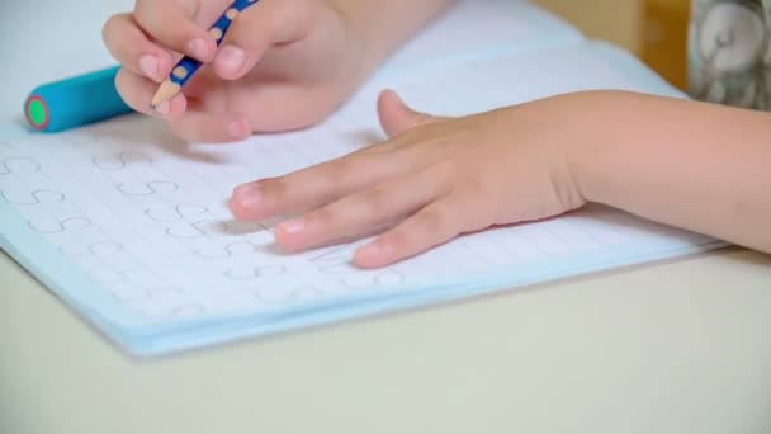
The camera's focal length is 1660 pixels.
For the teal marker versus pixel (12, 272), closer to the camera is pixel (12, 272).
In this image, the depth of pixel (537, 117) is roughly 599 mm.
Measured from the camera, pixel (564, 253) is 563 mm away.
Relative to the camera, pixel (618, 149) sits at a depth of 579 mm.
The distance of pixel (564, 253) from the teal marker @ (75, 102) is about 217 mm.
